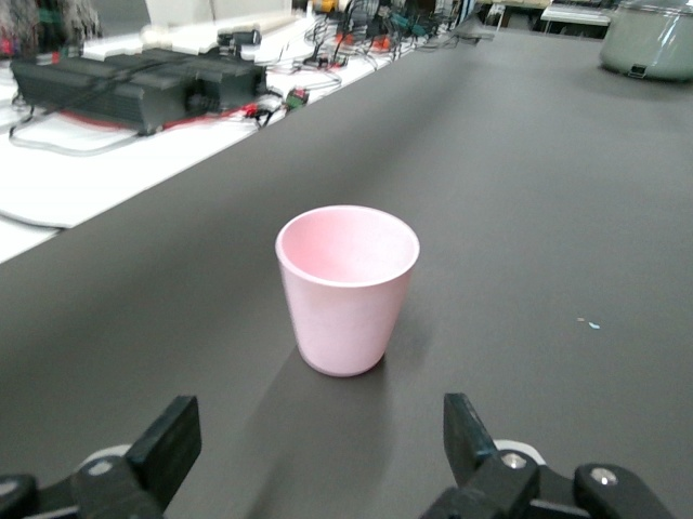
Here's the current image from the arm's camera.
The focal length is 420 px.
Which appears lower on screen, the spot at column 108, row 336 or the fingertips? The fingertips are lower in the picture.
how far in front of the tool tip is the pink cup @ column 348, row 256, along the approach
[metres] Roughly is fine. About 0.11 metres, forward only.
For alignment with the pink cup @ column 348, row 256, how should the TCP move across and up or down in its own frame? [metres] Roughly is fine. Move 0.01 metres right and 0.06 metres up.
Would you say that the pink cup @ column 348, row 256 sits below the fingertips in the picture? No.
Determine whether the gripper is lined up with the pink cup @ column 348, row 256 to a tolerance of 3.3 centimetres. no
